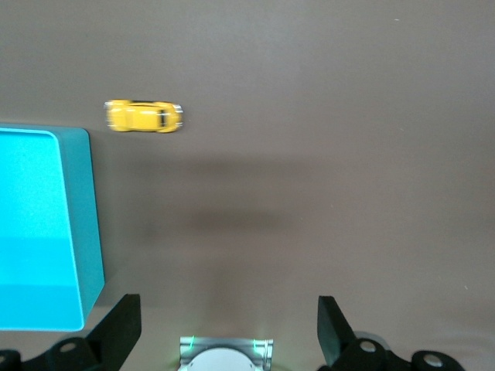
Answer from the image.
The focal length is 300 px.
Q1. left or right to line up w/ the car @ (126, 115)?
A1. It's left for the car @ (126, 115).

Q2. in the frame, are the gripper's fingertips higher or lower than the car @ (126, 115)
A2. In the frame, the gripper's fingertips appear lower than the car @ (126, 115).

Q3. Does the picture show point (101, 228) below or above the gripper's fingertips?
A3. In the picture, point (101, 228) is above the gripper's fingertips.

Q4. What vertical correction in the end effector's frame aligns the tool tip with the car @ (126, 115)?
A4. It's 15.0 centimetres up.

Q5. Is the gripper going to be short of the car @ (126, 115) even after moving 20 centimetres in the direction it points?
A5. Yes

